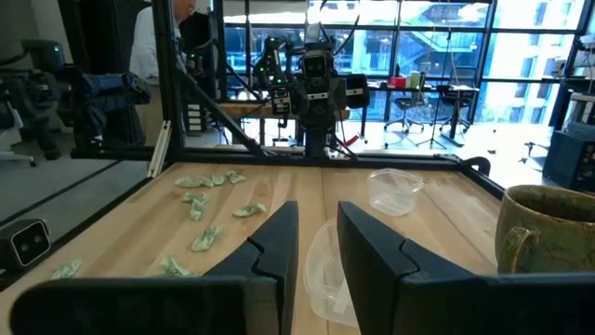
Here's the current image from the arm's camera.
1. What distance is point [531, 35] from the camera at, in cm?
Approximately 384.7 centimeters
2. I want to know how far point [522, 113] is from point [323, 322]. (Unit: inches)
Approximately 193.4 inches
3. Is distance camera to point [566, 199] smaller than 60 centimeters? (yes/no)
Yes
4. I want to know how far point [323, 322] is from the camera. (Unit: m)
Approximately 0.307 meters
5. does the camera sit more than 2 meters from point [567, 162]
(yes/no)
Yes
